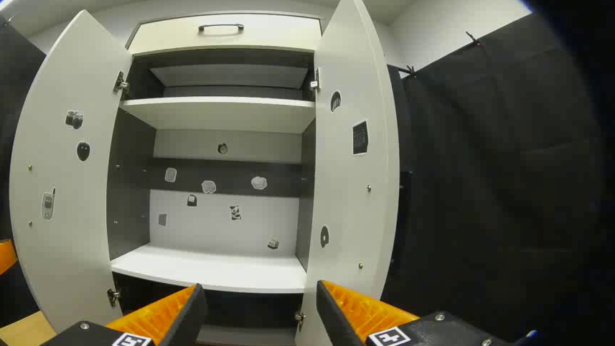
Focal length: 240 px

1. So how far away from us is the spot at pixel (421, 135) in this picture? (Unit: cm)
It's about 110.4 centimetres away.
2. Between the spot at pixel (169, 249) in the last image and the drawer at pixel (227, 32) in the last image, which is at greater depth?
The spot at pixel (169, 249) in the last image is farther.
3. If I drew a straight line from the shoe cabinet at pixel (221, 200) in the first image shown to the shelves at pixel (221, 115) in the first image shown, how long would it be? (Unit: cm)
Around 31.7 centimetres.
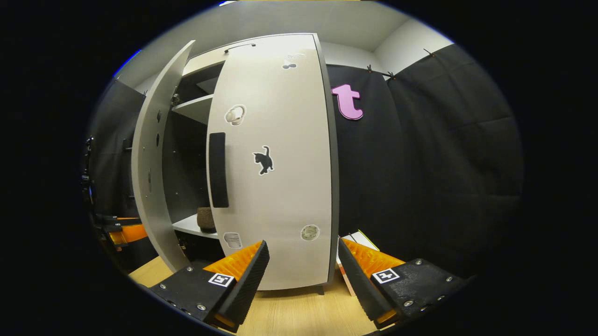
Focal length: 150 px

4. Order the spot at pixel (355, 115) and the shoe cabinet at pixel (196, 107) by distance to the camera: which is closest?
The shoe cabinet at pixel (196, 107).
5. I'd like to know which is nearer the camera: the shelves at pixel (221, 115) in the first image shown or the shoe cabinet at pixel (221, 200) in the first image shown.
That would be the shelves.
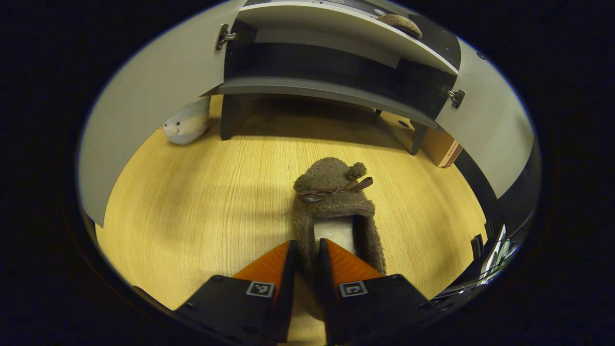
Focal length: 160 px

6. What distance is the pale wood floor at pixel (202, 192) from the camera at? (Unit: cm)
Depth: 20.2 centimetres.
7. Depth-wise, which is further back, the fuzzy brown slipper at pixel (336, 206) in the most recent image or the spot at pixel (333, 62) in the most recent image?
That would be the spot at pixel (333, 62) in the most recent image.
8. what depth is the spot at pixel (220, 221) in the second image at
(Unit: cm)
Looks like 27.6 centimetres.
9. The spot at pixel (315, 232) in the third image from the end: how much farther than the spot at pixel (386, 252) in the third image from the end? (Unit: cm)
Just about 23.8 centimetres.
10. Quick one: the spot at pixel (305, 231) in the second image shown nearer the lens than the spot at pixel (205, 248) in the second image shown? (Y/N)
Y
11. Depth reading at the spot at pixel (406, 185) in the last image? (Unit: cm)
That's 28.5 centimetres.
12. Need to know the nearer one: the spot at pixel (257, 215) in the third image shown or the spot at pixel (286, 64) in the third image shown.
The nearer one is the spot at pixel (257, 215) in the third image shown.
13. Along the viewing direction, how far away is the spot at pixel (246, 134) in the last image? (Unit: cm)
The camera is 31.5 centimetres from the spot at pixel (246, 134) in the last image.
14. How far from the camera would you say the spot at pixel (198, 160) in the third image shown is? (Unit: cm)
The camera is 24.2 centimetres from the spot at pixel (198, 160) in the third image shown.
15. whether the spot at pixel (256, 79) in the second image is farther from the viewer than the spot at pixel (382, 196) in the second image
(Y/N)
N
